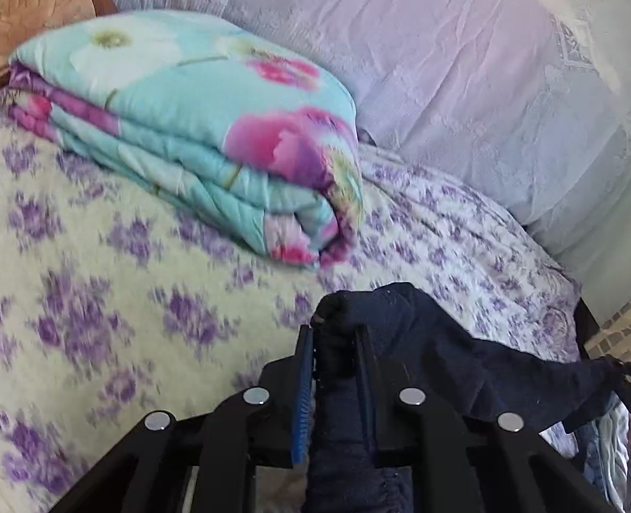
Looking at this photo, would you say point 326,197 is nearer to the camera than point 171,19?

Yep

In this image, which is closer: point 99,144 or point 290,450?

Point 290,450

Does point 413,219 appear closer to the camera than point 202,192 in this picture?

Nope

need distance point 326,197 to point 419,266

0.326 meters

depth from camera for point 419,266

0.558 meters

